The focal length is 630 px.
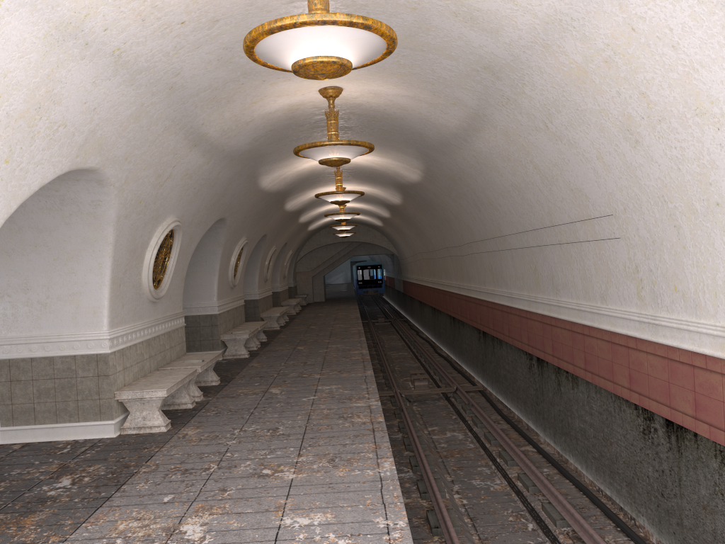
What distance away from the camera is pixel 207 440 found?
6.85 metres

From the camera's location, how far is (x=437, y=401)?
13.3 metres

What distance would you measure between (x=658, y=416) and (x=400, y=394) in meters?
7.49

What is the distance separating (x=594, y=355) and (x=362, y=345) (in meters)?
7.63

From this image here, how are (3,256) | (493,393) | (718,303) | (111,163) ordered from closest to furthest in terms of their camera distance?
1. (718,303)
2. (111,163)
3. (3,256)
4. (493,393)

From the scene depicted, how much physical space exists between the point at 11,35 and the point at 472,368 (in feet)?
42.9

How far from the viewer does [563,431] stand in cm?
879

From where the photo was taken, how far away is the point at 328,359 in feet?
40.8

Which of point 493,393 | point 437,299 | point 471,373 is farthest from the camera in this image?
point 437,299

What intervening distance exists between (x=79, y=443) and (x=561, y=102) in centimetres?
620

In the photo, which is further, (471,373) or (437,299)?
(437,299)

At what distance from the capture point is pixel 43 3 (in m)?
3.68

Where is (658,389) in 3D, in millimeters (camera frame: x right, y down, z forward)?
(2712, 1073, 5747)

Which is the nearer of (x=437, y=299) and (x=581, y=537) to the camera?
(x=581, y=537)

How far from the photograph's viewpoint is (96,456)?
649 cm

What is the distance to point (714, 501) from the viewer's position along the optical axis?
512 centimetres

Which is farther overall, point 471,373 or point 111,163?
point 471,373

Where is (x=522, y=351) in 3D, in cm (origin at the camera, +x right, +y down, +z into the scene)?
(272, 136, 1071)

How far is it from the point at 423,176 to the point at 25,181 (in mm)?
8538

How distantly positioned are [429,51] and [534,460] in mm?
5716

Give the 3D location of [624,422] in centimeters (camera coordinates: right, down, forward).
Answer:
(282, 162, 677)

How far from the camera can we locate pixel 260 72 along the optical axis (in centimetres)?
659

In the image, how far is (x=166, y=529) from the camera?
451 centimetres
